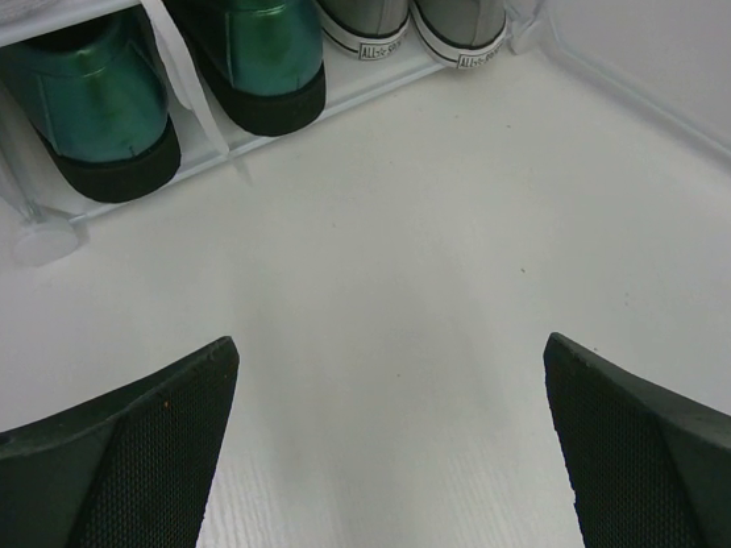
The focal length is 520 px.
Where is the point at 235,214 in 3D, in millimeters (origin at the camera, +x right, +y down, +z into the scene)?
(-90, -41, 362)

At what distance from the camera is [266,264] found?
35.2 cm

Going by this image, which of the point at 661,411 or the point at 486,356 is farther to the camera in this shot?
the point at 486,356

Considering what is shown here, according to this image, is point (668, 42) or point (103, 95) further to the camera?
point (668, 42)

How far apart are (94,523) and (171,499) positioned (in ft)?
0.09

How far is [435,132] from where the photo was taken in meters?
0.40

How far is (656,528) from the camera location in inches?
3.23

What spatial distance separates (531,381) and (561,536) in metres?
0.10

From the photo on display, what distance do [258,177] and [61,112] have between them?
0.13m

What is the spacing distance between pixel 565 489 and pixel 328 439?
155 mm

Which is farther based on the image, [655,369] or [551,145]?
[551,145]

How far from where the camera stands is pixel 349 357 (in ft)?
1.10

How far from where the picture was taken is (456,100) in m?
0.42

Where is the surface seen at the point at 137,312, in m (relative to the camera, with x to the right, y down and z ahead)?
(-0.143, 0.025, 0.332)

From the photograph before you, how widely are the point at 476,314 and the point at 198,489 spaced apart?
262mm

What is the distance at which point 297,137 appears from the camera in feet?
1.28

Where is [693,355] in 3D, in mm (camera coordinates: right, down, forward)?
(240, 59, 363)

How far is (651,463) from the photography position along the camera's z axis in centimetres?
8.4

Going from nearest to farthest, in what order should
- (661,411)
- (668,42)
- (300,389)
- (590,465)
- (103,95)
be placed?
(661,411) < (590,465) < (103,95) < (300,389) < (668,42)

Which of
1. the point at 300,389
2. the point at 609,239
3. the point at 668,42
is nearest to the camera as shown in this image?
the point at 300,389

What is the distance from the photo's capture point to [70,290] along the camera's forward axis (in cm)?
33.2

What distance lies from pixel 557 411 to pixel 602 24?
45.4 centimetres

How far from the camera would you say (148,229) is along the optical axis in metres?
0.35
